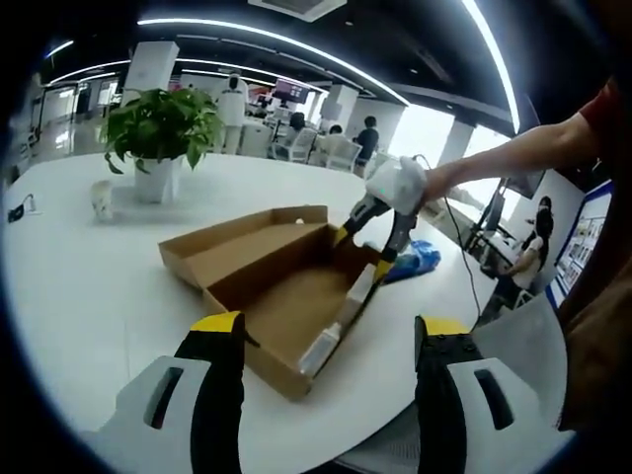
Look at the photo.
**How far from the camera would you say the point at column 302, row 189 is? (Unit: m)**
That's 0.85m.

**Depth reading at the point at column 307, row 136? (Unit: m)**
Its depth is about 3.16m.

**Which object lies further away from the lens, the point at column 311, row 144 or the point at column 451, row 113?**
The point at column 451, row 113, by depth.

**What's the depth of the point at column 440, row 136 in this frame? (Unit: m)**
4.61m or so.

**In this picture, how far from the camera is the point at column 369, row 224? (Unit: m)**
Depth: 0.74m.

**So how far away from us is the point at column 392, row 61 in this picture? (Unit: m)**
3.53m.

